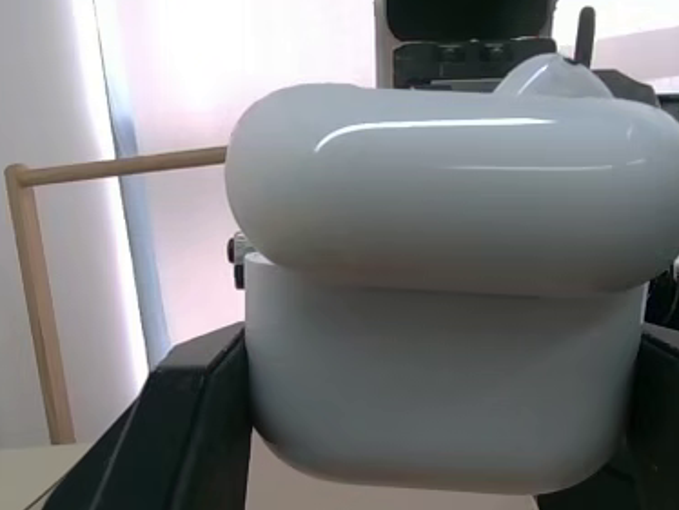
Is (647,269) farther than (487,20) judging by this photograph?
No

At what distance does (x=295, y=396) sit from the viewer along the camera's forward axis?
89 mm

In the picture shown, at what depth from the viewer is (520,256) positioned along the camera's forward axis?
2.90 inches

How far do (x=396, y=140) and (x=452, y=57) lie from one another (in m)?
0.10

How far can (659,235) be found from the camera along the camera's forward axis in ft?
0.24

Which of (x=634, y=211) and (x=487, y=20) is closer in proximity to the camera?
(x=634, y=211)

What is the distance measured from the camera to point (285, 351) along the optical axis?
0.09 meters

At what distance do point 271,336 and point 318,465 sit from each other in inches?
0.72

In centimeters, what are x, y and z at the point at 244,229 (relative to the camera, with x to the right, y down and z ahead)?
(-1.1, -0.3, 8.1)

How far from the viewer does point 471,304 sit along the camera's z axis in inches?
3.32

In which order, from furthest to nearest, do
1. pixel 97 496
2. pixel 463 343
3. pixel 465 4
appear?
1. pixel 465 4
2. pixel 463 343
3. pixel 97 496

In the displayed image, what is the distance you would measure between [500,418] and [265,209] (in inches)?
1.53

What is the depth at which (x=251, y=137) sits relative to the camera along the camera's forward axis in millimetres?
77

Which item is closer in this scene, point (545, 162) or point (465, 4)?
point (545, 162)

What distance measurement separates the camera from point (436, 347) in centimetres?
8.6

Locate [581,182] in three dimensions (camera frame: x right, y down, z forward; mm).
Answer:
(24, -7, 71)

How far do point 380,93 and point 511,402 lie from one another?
0.04 metres

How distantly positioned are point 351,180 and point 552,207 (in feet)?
0.07

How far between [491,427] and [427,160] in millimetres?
36

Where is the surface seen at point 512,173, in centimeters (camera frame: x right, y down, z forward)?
(1.7, -0.8, 7.1)

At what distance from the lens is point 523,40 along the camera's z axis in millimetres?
168

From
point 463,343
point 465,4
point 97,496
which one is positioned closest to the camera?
point 97,496

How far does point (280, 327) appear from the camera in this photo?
0.09 m
